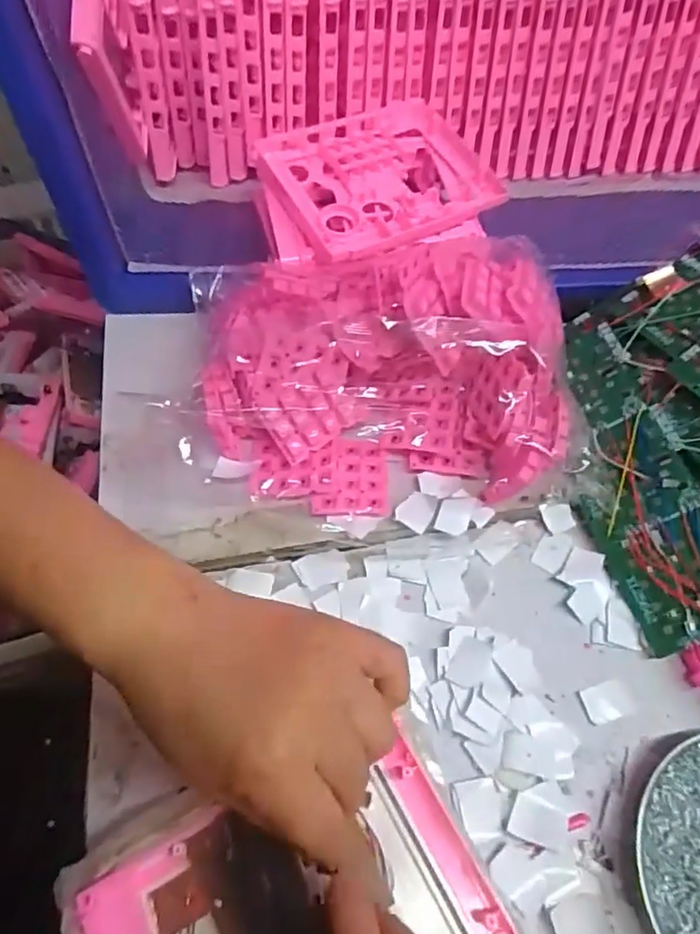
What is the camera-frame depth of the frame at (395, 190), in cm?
47.1
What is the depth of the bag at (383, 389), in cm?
40.5
